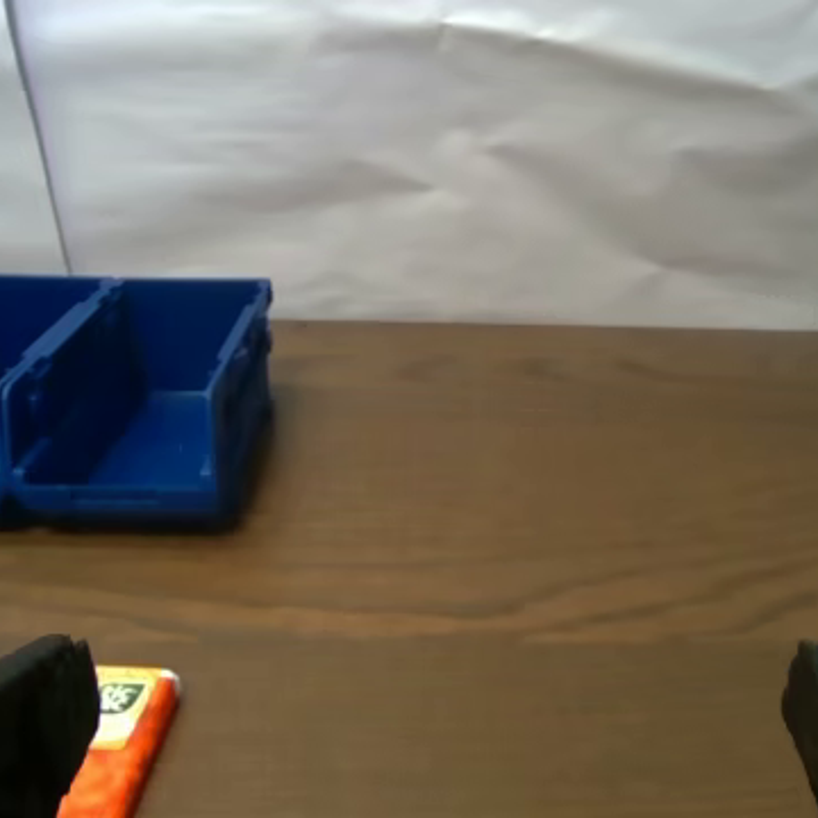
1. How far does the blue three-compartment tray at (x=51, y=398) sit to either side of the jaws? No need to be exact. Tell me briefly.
Estimate: 202 millimetres left.
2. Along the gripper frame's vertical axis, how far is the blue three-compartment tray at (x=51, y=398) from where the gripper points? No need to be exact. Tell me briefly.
Move the gripper 93 millimetres down.
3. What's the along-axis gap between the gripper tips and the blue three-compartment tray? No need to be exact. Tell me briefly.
Roughly 251 millimetres ahead of the tips.
